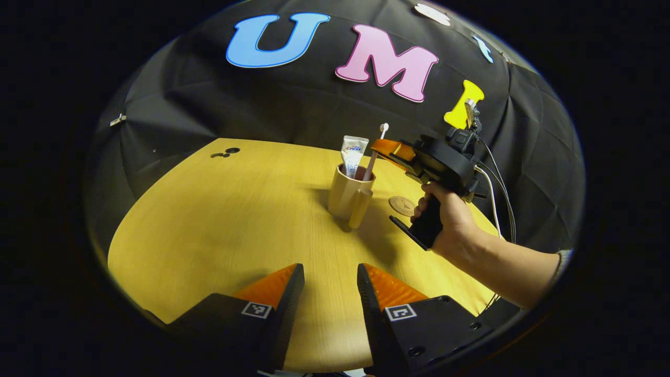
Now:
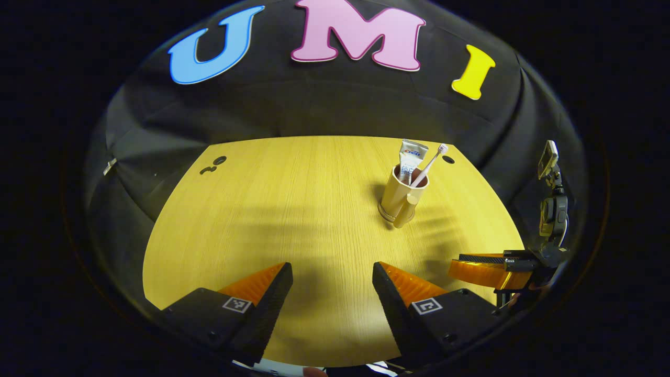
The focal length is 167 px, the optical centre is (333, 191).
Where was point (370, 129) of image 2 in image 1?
hidden
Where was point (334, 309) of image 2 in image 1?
hidden
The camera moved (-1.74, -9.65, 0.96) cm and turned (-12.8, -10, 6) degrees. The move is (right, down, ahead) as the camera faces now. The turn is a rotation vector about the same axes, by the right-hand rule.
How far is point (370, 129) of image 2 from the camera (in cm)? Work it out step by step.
In image 1: hidden, so can't triangulate
Depth: about 54.5 cm
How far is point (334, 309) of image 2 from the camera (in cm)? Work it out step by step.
In image 1: hidden, so can't triangulate
Depth: about 20.0 cm
